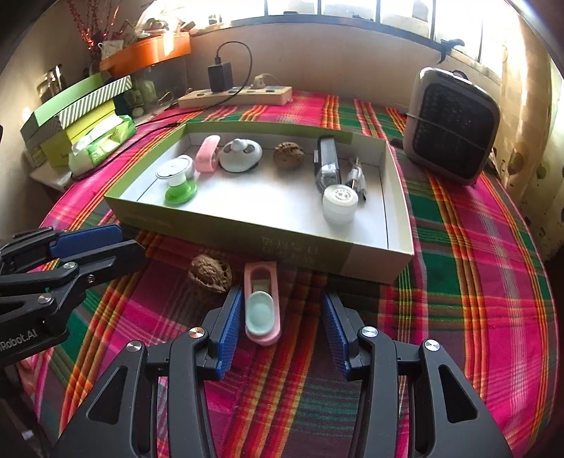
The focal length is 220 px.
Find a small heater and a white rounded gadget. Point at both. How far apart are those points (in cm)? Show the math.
Small heater: at (437, 134), depth ≈ 18.1 cm
White rounded gadget: at (339, 199), depth ≈ 15.6 cm
Offset in the image plane ≈ 16.4 cm
Depth offset = 18.1 - 15.6 = 2.5 cm
Total distance = √(offset in the image plane² + depth offset²) = √(16.4² + 2.5²) = 16.6 cm
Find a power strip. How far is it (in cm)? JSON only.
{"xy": [271, 94], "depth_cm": 34.8}
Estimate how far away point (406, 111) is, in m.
0.370
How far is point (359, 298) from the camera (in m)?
0.127
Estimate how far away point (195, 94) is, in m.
0.399
